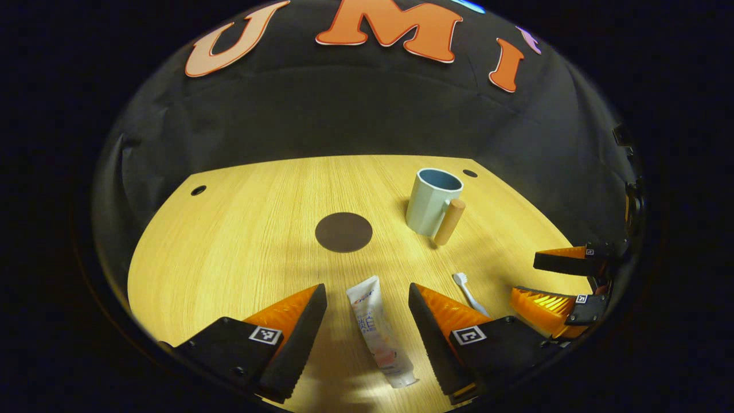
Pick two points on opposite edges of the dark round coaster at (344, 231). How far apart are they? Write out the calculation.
True span ≈ 9.9 cm
Opposite edges: (315, 232), (373, 232)
Apparent span = 373 - 315 = 58 px
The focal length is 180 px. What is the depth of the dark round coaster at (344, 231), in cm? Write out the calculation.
Distance = focal length · true span / apparent span = 180 · 9.9 / 58 = 30.7 cm
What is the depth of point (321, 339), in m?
0.16
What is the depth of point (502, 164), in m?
0.61
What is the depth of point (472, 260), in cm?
27.6
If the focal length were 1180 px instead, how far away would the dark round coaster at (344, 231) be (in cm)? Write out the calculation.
Distance = focal length · true span / apparent span = 1180 · 9.9 / 58 = 201.4 cm
